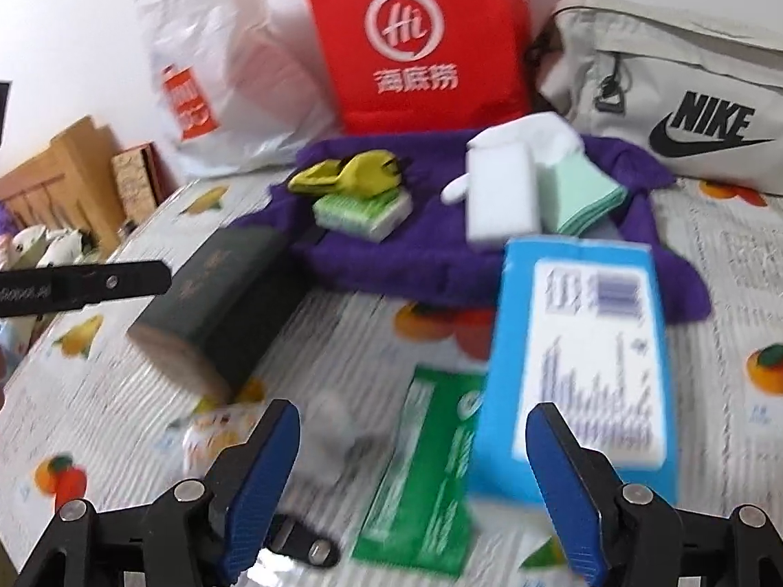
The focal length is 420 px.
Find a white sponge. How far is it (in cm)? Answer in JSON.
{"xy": [504, 205], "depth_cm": 29.7}
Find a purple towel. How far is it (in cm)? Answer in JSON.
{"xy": [427, 261], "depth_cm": 28.2}
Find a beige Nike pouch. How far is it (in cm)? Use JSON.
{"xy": [725, 100], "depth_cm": 29.5}
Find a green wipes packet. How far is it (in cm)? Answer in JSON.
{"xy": [416, 522], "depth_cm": 19.4}
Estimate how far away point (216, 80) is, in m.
0.403
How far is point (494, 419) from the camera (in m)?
0.170
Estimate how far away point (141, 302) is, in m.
0.374
